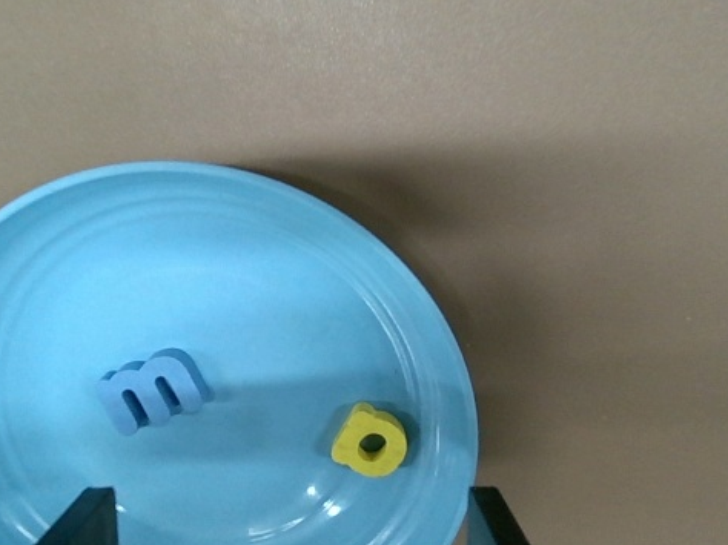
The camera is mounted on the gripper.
Estimate the straight-line distance from the gripper tips to the blue plate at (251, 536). Answer in centimetres. A rough figure will do. Reply in plain English.
=> The separation between the fingertips and the blue plate measures 8 cm.
